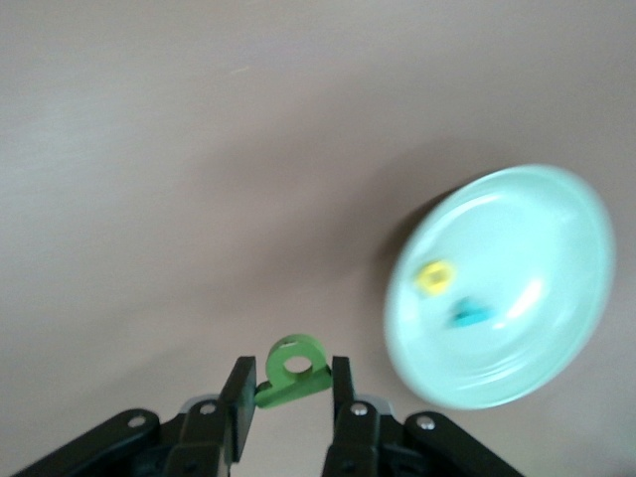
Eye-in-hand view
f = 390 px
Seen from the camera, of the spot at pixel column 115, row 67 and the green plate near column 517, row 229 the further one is the green plate near column 517, row 229.
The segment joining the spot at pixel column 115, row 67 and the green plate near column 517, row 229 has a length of 11.9 inches.
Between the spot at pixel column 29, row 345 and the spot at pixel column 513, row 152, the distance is 14.3 inches.
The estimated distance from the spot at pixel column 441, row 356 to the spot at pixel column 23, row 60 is 13.5 inches.
